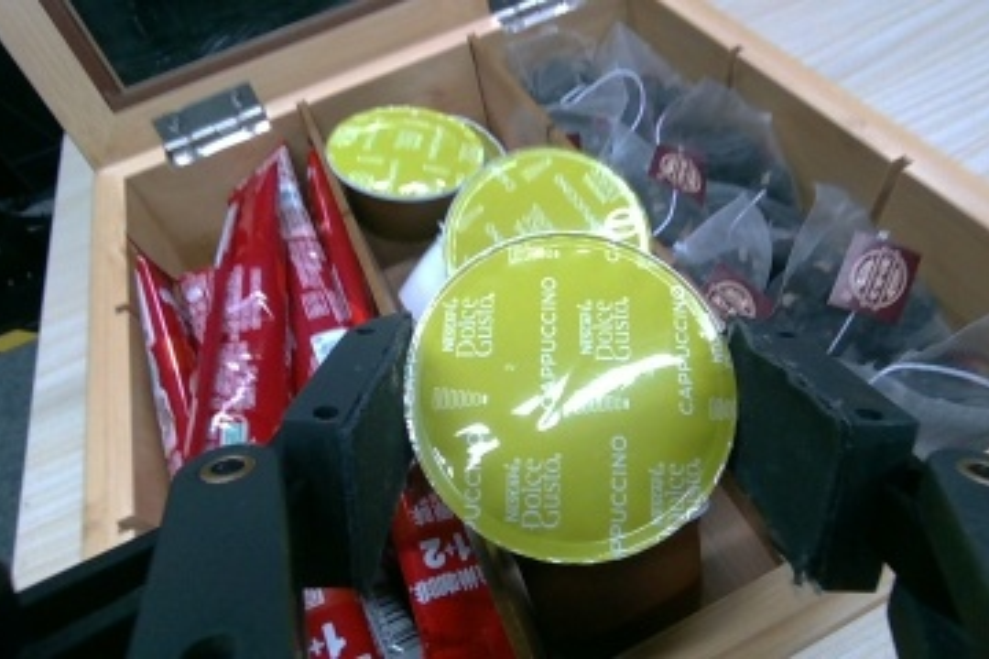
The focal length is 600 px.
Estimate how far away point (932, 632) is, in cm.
6.2
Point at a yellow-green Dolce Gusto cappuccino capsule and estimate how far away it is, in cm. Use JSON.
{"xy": [572, 391], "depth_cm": 8.4}
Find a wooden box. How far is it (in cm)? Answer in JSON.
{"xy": [416, 50], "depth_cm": 23.2}
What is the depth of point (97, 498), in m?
0.136
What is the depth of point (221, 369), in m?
0.146
